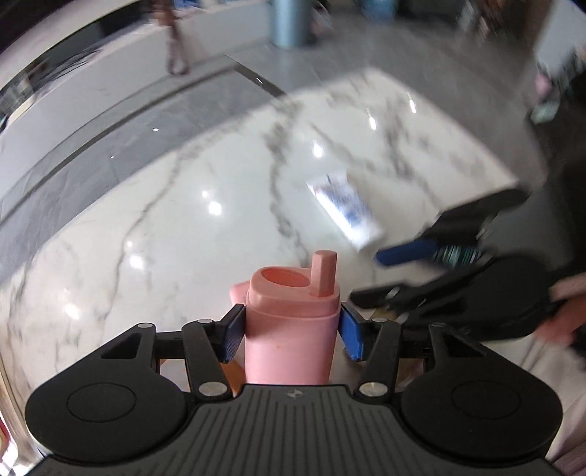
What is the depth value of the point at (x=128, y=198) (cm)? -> 33.3 centimeters.
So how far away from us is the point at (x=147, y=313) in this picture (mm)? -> 264 millimeters.
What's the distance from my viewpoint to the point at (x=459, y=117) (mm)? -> 1079 millimeters.
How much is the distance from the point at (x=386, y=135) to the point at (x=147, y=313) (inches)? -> 16.4 inches.
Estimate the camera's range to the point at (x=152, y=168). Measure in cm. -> 35.7 centimeters.
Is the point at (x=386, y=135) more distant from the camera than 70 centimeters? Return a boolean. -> False
